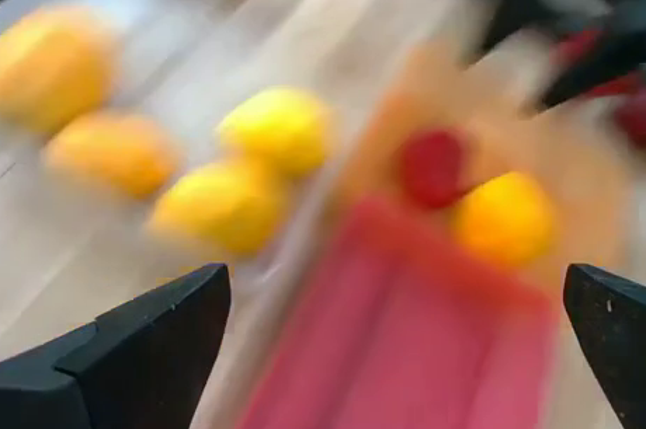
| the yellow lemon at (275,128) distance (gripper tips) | 26.1 cm. |
